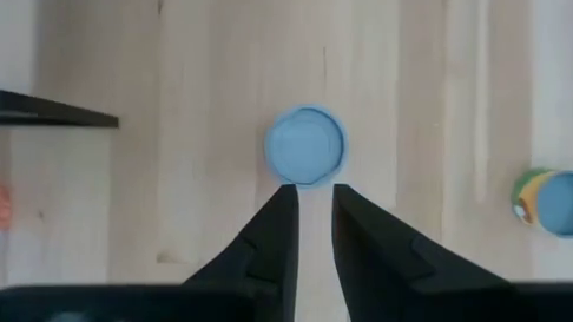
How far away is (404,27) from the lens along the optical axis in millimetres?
385

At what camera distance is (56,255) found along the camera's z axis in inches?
14.22

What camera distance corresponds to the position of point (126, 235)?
36.6cm

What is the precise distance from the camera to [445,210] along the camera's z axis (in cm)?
39.3

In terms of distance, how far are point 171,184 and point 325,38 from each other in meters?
0.210

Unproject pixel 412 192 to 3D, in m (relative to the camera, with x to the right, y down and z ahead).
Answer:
(0.125, 0.031, 0.390)

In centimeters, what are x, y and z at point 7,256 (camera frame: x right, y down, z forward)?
(-26.7, 9.1, 35.7)

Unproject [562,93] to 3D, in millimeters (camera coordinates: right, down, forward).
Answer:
(287, -70, 401)

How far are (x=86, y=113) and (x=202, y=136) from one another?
11.1 centimetres

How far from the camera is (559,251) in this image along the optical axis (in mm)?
404

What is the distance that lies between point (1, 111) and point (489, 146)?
41.1 cm

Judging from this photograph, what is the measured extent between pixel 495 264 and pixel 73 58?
1.536ft

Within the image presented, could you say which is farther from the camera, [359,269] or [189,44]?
[189,44]

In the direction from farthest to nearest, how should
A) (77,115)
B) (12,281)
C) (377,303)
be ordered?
1. (12,281)
2. (77,115)
3. (377,303)

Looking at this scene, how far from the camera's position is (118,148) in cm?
36.4

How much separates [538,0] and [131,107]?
431 millimetres

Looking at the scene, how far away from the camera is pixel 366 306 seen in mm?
78

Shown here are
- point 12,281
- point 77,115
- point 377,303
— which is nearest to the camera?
point 377,303

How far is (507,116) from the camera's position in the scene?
39.6 cm

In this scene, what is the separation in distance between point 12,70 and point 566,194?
46.4 centimetres

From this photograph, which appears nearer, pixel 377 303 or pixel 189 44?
pixel 377 303

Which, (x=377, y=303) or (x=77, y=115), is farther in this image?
(x=77, y=115)

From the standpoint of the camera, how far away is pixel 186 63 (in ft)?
1.204
